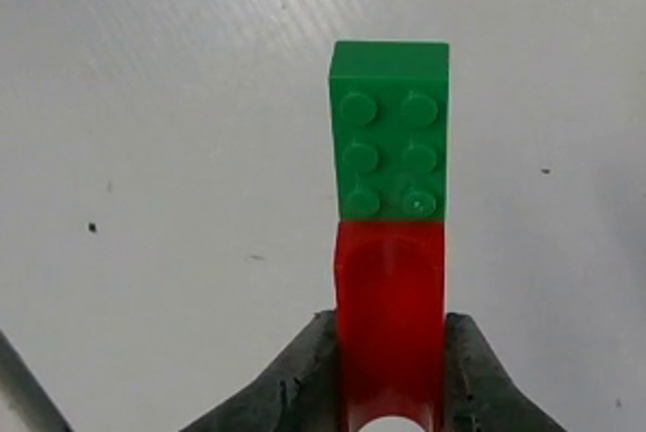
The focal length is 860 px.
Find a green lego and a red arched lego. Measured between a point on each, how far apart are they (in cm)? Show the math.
Green lego: at (391, 87), depth ≈ 11.1 cm
Red arched lego: at (391, 263), depth ≈ 12.0 cm
Offset across the image ≈ 2.3 cm
Depth offset = 12.0 - 11.1 = 0.9 cm
Straight-line distance = sqrt(offset across the image^2 + depth offset^2) = sqrt(2.3^2 + 0.9^2) = 2.5 cm
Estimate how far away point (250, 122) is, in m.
0.288
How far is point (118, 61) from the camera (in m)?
0.289
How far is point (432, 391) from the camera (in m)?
0.105
